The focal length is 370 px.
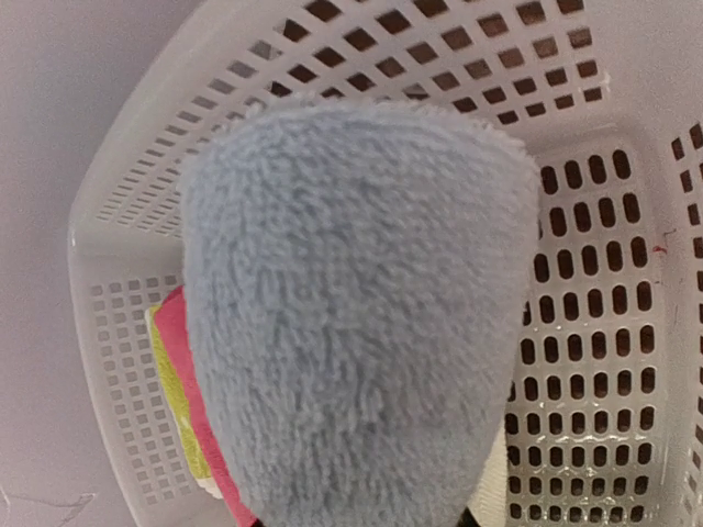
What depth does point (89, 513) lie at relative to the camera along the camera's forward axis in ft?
0.791

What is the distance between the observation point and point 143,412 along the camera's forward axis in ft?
0.708

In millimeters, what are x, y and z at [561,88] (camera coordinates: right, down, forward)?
(62, -58, 93)

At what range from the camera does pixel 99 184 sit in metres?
0.149

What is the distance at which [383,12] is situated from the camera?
0.073 metres

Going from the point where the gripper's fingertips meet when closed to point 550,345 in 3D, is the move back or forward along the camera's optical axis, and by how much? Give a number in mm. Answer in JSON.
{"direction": "forward", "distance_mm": 35}

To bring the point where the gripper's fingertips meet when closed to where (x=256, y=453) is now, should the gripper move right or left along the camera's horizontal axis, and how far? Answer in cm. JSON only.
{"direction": "left", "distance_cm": 1.8}

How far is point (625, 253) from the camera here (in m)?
0.108

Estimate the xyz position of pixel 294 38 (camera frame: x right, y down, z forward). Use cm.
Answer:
(-1.7, -6.1, 8.1)

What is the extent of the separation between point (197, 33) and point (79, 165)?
190 mm

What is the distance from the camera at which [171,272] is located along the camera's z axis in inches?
9.40

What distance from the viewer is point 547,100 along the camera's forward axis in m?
0.099

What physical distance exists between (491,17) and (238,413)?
0.333ft

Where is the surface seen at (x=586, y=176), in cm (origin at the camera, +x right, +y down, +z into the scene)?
(8.1, -3.6, 11.4)

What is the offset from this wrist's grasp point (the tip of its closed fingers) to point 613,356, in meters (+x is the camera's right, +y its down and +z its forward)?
(0.093, -0.023, 0.020)

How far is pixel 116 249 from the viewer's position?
0.211m

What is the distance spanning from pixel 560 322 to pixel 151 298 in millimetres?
244

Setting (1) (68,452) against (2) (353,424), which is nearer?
(2) (353,424)

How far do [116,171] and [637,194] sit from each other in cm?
21.1

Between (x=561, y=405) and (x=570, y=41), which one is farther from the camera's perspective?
(x=561, y=405)

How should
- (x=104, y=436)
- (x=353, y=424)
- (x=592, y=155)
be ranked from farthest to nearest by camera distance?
1. (x=104, y=436)
2. (x=592, y=155)
3. (x=353, y=424)

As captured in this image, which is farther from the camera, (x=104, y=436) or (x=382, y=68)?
(x=104, y=436)

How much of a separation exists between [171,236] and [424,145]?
21.5 cm

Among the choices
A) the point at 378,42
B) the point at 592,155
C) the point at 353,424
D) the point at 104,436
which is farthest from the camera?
the point at 104,436

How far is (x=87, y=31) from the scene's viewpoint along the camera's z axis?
6.45 inches

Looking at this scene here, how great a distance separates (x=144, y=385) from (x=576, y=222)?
268 mm

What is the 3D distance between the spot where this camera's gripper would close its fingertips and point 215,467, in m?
0.108
